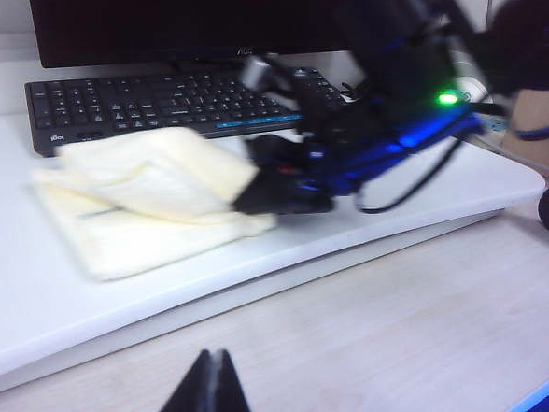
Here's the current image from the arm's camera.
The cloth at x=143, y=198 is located 10 in from the end effector's fingertips.
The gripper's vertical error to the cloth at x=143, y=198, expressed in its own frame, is 4 in down.
